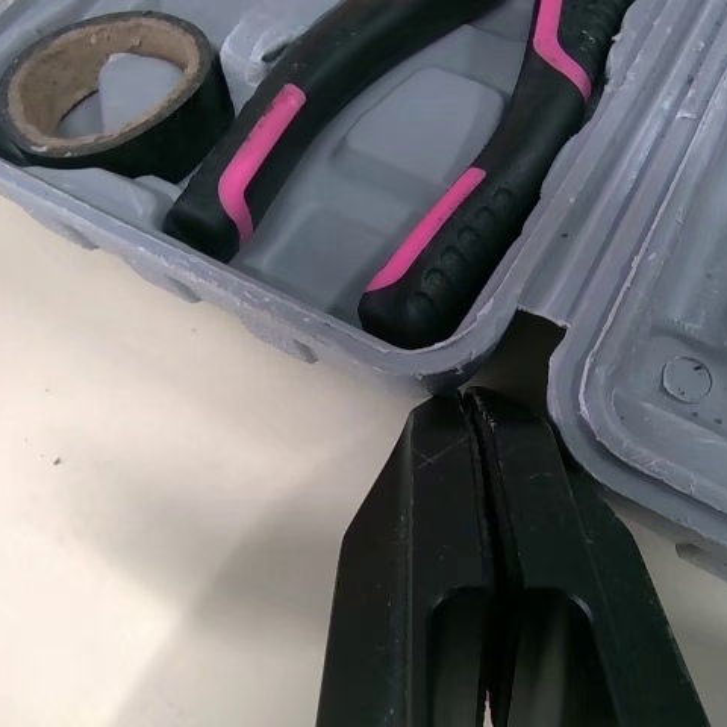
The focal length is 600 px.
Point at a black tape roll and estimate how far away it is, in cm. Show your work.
Position in the image: (53, 76)
Endpoints: (2, 79), (232, 104)
Span in pixels = sqrt((232 - 2)^2 + (104 - 79)^2) = 231 px
True span: about 4.2 cm
Distance = focal length * true span / span in pixels = 600 * 4.2 / 231 = 10.9 cm
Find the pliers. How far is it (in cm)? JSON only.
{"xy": [420, 296], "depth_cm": 8.7}
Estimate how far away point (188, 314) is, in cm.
10.6
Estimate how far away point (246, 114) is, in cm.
10.2
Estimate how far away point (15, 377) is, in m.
0.106
